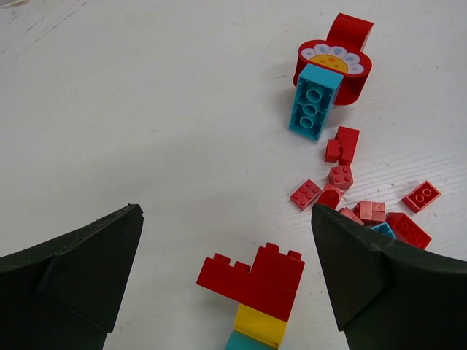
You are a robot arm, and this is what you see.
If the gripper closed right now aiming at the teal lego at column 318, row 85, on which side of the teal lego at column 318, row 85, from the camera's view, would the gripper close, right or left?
Left
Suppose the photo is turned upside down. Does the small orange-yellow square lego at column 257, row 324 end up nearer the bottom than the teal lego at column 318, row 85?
No
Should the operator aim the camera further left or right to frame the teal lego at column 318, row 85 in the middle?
Right
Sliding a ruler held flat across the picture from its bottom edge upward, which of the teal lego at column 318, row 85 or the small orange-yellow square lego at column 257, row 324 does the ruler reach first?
The small orange-yellow square lego
